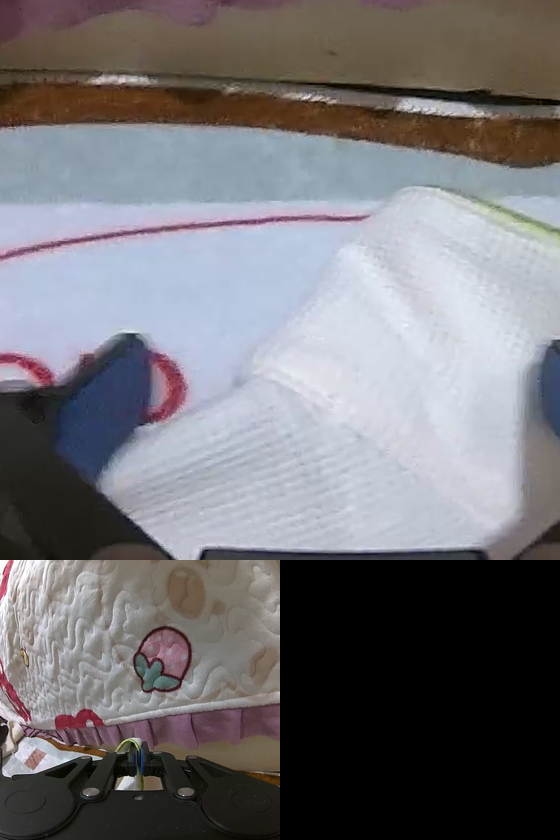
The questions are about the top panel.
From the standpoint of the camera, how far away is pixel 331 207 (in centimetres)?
19.7

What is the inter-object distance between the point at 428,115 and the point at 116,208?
0.359 feet

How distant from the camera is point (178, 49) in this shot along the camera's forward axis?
208 mm

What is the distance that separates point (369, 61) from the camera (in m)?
0.228

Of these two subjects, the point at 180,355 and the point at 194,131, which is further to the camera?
the point at 194,131

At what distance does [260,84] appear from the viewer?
0.730 feet

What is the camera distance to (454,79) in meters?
0.239

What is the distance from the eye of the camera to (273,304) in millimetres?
176

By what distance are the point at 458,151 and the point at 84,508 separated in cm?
18.1

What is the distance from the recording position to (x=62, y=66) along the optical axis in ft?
0.666

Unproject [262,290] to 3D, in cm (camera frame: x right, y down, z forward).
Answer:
(-0.4, 0.3, 17.7)

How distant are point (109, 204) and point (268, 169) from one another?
45 millimetres

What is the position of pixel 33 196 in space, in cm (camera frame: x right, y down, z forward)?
(-6.2, -2.0, 17.7)

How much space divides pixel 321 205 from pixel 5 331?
0.089 meters

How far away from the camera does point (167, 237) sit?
0.587 feet

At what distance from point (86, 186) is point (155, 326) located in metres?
0.044

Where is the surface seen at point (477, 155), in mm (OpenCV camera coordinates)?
(63, -39, 225)

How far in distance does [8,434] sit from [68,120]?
4.88 inches

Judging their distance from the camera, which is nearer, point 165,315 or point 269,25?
point 165,315

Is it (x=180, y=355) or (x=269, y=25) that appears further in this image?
(x=269, y=25)

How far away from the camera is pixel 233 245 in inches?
7.18
